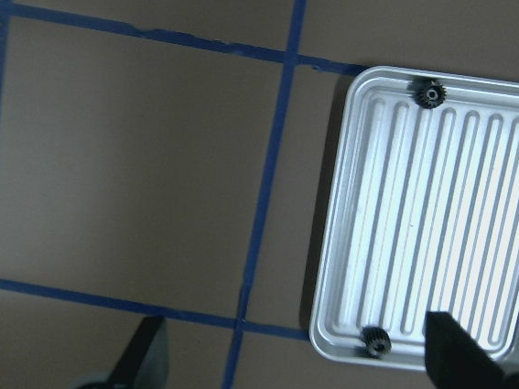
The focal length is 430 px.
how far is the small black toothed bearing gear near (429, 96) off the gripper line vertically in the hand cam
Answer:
up 96 mm
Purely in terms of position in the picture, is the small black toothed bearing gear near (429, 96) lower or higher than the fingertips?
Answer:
higher
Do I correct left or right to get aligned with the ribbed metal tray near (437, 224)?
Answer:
right
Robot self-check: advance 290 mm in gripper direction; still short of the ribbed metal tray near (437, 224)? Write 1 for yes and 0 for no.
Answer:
0
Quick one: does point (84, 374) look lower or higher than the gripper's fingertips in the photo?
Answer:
lower
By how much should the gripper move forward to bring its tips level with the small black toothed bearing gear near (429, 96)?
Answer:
200 mm
